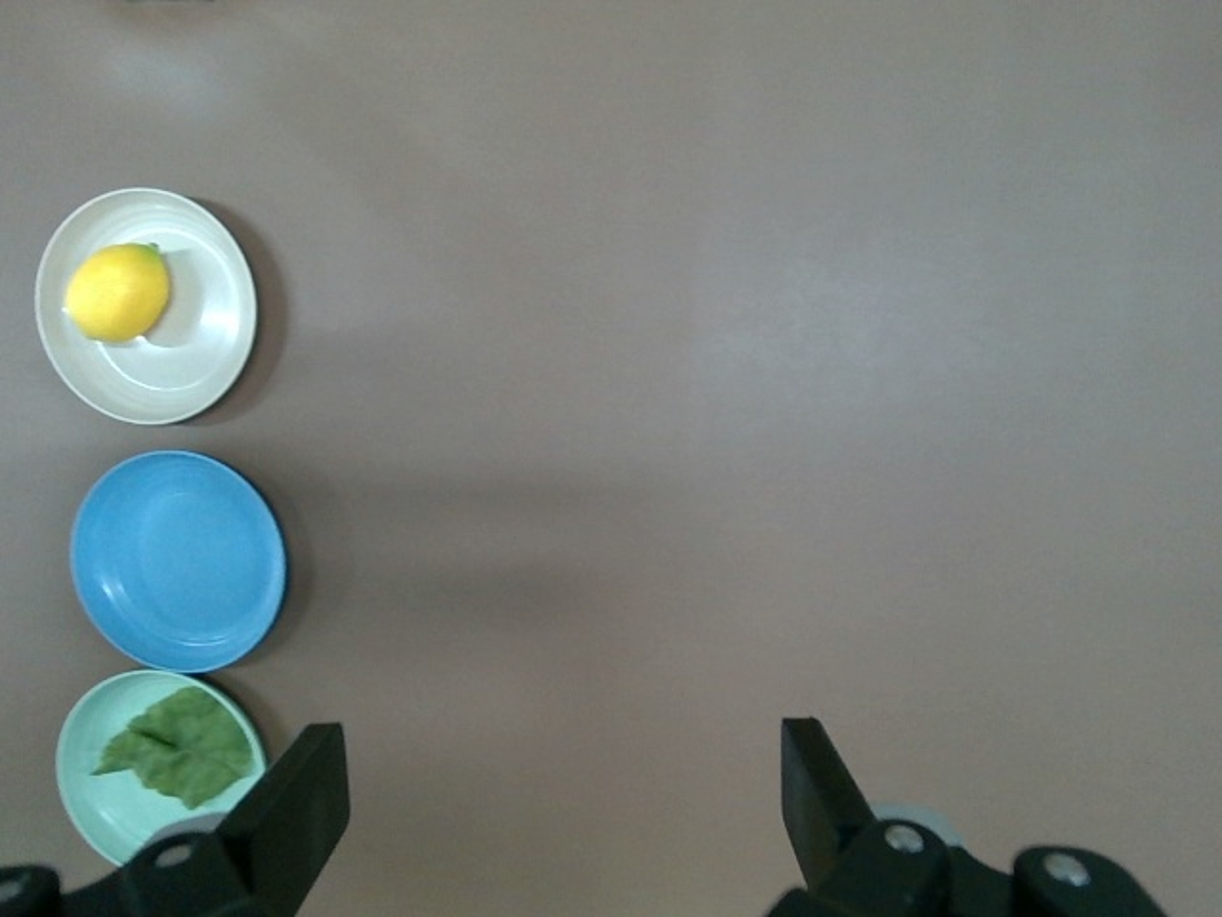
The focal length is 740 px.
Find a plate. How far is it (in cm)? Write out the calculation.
Location: (159, 377)
Endpoints: (146, 190), (146, 423)
Size in pixels = 423 − 190 = 233 px
True size ≈ 19.5 cm
Depth = focal length × true size ÷ size in pixels = 740 × 19.5 ÷ 233 = 61.9 cm
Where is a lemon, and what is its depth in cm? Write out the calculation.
Location: (117, 297)
Endpoints: (117, 245), (117, 341)
Size in pixels = 341 − 245 = 96 px
True size ≈ 7.6 cm
Depth = focal length × true size ÷ size in pixels = 740 × 7.6 ÷ 96 = 58.6 cm
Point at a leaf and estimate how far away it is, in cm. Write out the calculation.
Location: (184, 746)
Endpoints: (142, 714), (205, 801)
Size in pixels = √((205 − 142)² + (801 − 714)²) = 107 px
True size ≈ 9.8 cm
Depth = focal length × true size ÷ size in pixels = 740 × 9.8 ÷ 107 = 67.8 cm
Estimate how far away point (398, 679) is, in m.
0.654
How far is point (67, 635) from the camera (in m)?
0.684
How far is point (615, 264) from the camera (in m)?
0.600
